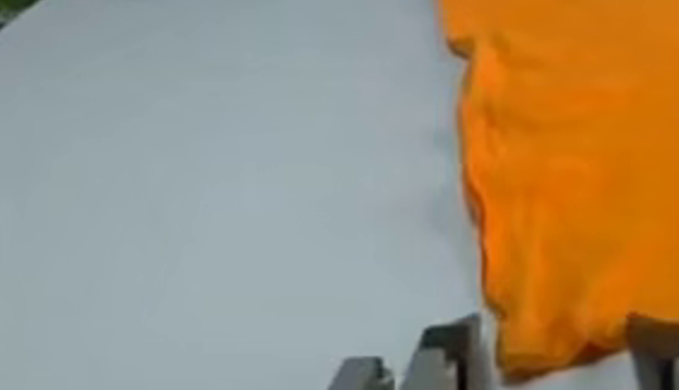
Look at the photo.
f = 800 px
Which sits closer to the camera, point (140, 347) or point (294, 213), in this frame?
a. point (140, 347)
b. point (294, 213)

a

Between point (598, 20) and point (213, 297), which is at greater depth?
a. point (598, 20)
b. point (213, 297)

a

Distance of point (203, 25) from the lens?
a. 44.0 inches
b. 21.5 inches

b

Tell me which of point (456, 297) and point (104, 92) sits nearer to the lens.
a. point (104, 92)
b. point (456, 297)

b

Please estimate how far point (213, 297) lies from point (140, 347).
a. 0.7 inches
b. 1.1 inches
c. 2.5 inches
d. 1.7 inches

b

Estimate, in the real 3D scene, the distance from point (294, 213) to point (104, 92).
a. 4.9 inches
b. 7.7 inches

b

